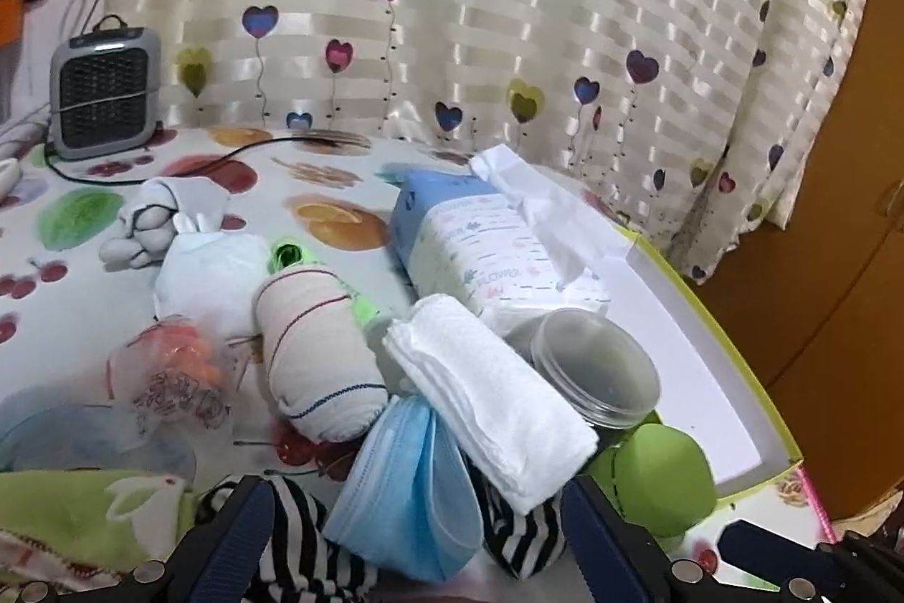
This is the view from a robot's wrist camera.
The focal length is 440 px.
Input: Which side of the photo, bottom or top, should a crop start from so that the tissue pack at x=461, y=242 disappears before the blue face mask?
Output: Top.
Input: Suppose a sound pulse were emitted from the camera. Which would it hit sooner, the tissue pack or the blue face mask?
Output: The blue face mask.
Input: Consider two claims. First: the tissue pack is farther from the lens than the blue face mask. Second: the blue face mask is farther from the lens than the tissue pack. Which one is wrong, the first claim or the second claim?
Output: The second claim.
